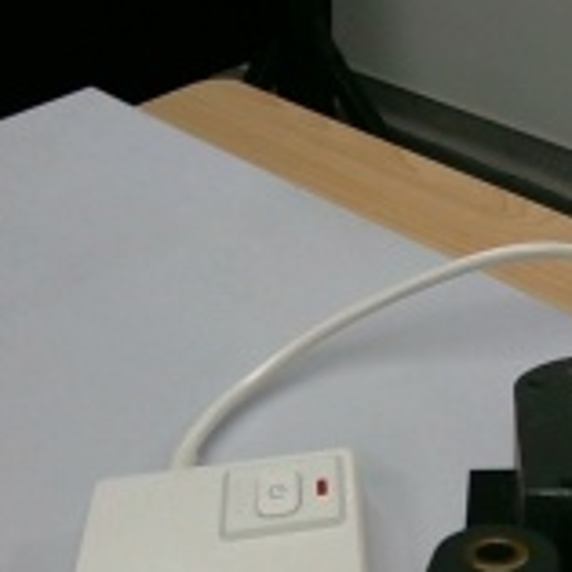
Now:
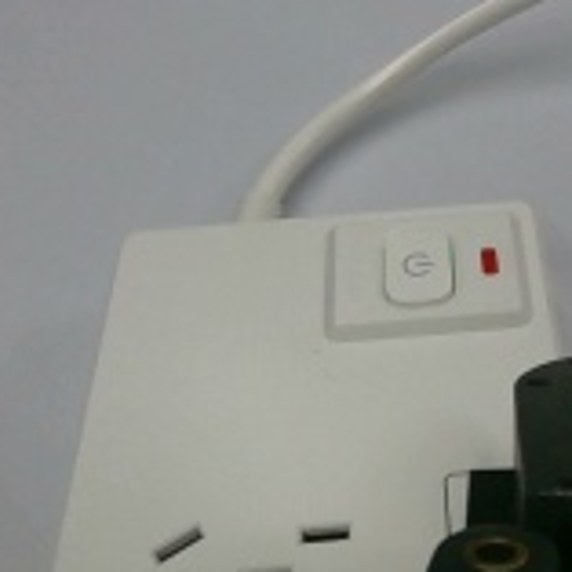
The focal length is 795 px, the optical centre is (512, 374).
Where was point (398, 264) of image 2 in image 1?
[266, 491]
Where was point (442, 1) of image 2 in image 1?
[315, 306]
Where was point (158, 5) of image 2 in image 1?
[117, 315]
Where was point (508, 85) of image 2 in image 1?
[355, 363]
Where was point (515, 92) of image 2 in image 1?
[359, 368]
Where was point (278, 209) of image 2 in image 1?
[195, 459]
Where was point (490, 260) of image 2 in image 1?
[322, 486]
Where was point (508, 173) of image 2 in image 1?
[351, 423]
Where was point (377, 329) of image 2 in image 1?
[251, 532]
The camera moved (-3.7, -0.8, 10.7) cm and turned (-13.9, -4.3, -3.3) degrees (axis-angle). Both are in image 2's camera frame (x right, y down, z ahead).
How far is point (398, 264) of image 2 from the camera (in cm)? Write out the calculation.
Match in image 1: (266, 491)
Lens distortion: small
Corrected for the turn = (266, 491) rotated by (13.9, 4.3, 3.3) degrees = (330, 284)
Disparity in x = 330 - 398 = -68 px
Pixels from centre = 330 - 512 = -182 px
Depth = (focal length * move right - pixels from centre * move ahead) / disparity = (795 * (-3.7) - (-182) * 10.7) / (-68) = (-2941.5 - (-1947.4)) / (-68) = -994.1 / (-68) = 14.6 cm
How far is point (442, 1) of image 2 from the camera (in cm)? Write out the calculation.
Match in image 1: (315, 306)
Lens distortion: small
Corrected for the turn = (315, 306) rotated by (13.9, 4.3, 3.3) degrees = (379, 96)
Disparity in y = 96 - 1 = 95 px
Pixels from centre = 96 - 374 = -278 px
Depth = (focal length * move down - pixels from centre * move ahead) / disparity = (795 * (-0.8) - (-278) * 10.7) / 95 = (-636 - (-2974.6)) / 95 = 2338.6 / 95 = 24.6 cm
